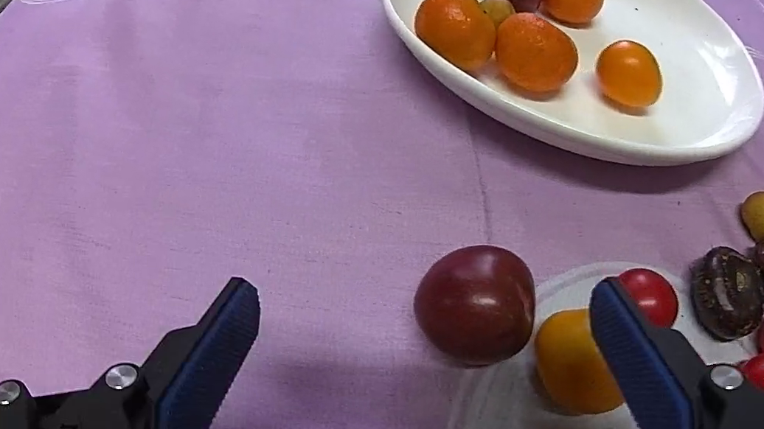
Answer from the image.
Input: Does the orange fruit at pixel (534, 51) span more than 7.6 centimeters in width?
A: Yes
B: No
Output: B
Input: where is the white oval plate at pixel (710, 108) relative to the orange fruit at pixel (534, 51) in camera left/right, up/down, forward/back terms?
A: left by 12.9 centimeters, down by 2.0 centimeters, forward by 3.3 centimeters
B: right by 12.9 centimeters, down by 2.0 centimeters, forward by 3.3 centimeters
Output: B
